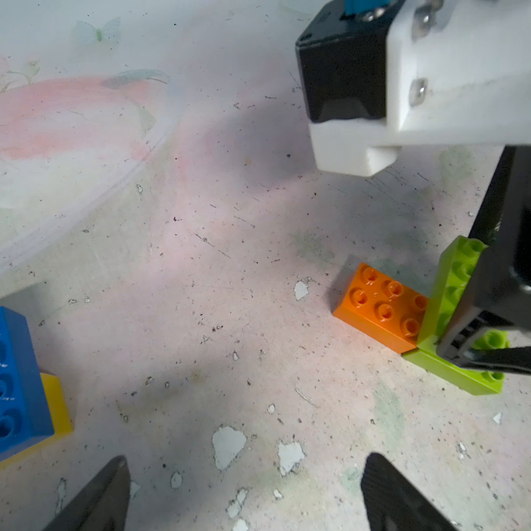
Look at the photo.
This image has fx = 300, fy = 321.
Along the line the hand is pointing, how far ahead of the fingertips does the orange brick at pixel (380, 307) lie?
8.9 centimeters
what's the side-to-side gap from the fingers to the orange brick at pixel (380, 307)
right 7.8 centimeters
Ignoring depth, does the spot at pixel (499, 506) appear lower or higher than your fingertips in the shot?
lower
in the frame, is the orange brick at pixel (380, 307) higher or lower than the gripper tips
higher
